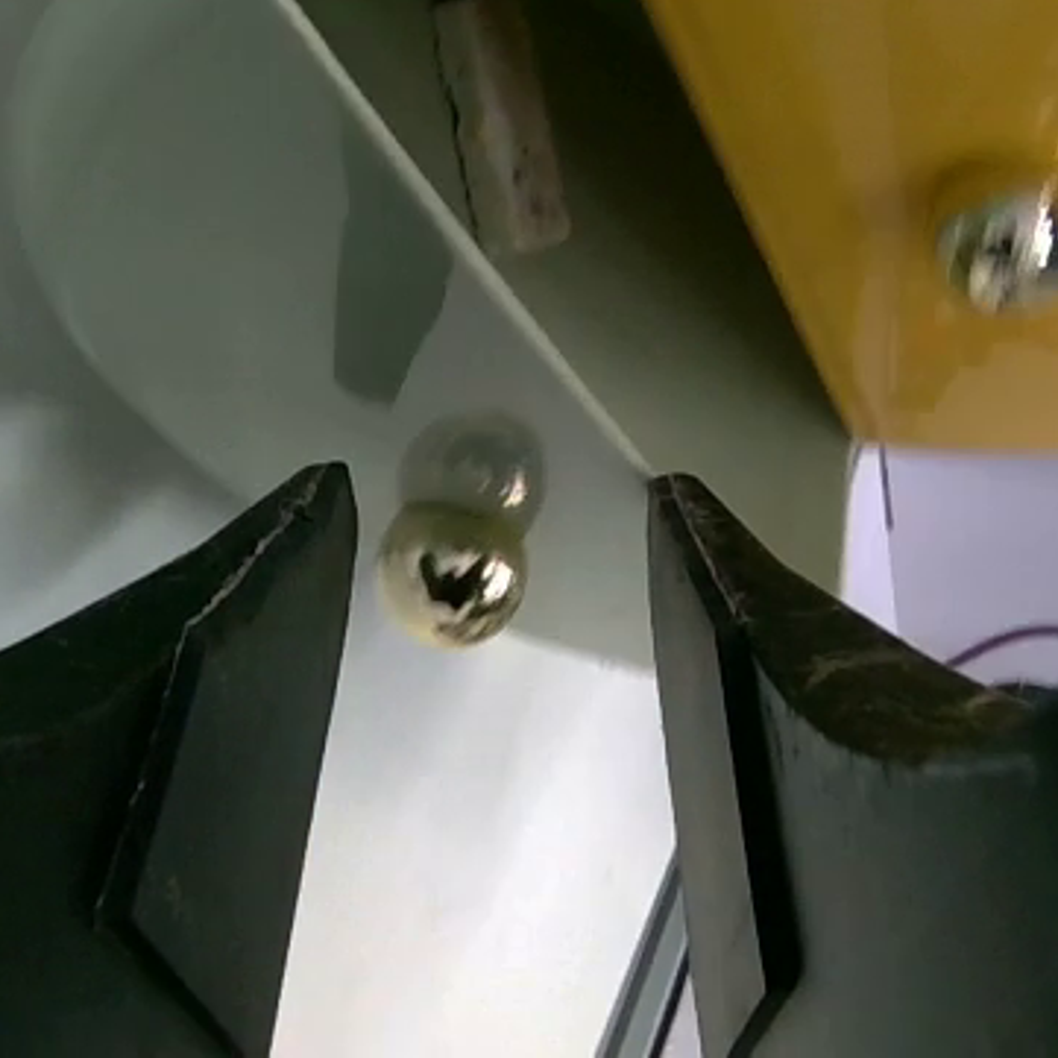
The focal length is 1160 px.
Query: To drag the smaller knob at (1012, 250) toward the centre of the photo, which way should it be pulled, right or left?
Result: left
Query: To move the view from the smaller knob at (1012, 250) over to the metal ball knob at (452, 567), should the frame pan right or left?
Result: left
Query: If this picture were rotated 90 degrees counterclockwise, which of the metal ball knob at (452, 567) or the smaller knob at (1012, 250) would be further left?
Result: the smaller knob
